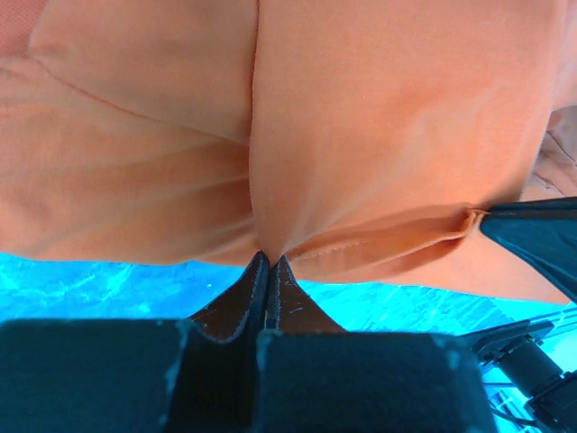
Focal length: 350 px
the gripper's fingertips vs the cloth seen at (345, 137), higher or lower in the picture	lower
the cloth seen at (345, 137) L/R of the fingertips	right
